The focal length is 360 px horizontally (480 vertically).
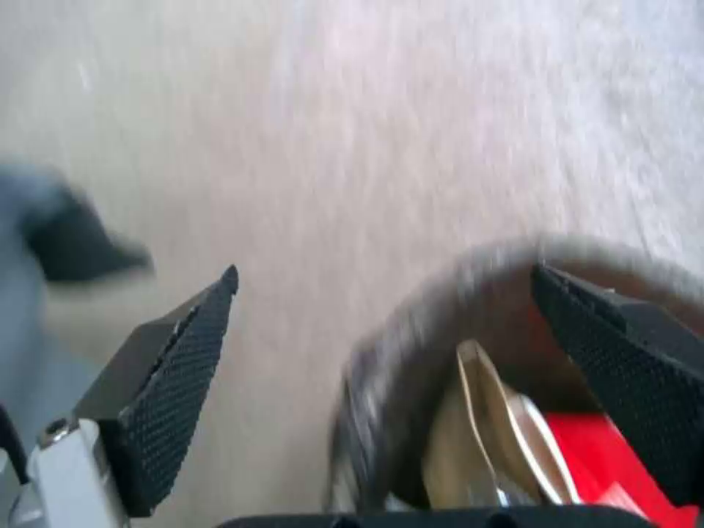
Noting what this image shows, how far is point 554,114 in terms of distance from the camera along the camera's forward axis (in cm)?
54.0

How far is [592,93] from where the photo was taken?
56.0 cm

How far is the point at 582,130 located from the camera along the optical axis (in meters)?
0.53

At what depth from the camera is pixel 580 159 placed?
51.1cm

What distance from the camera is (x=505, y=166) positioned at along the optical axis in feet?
1.65

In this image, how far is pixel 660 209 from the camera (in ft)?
1.56

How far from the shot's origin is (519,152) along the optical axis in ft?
1.69

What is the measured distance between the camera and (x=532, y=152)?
0.51 meters
